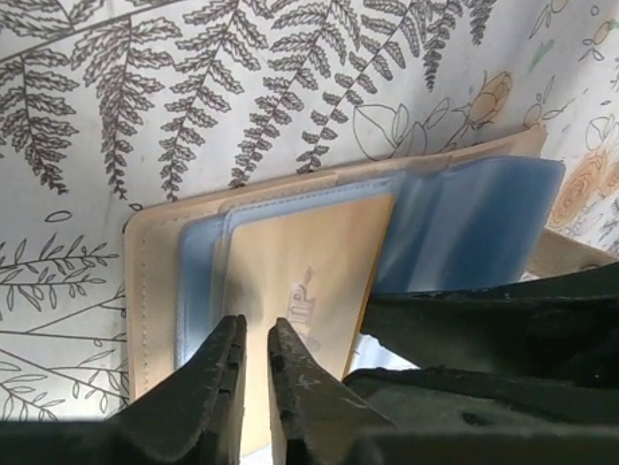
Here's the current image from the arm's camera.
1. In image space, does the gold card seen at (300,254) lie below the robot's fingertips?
No.
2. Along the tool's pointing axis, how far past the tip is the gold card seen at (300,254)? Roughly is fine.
2 cm.
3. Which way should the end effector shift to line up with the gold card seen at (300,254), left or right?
Right.
